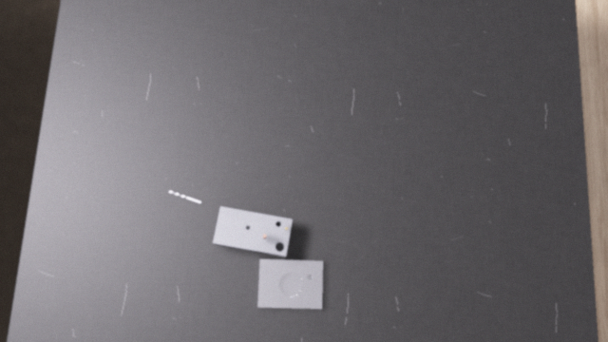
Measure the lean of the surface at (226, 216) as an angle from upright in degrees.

90 degrees

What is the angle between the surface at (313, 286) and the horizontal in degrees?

0 degrees

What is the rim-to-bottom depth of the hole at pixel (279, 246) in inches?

0.9 inches

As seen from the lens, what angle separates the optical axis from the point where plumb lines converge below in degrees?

13 degrees

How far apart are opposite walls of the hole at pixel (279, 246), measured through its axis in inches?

0.6 inches

